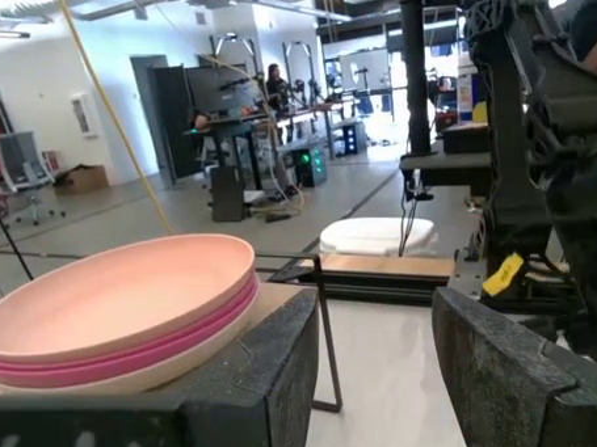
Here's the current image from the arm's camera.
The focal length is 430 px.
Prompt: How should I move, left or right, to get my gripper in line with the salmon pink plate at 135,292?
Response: Left.

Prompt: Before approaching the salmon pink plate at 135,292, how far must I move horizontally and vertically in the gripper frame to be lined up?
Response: Left 0.187 metres, down 0.113 metres.

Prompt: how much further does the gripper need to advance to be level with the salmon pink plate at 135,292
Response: 0.231 metres.

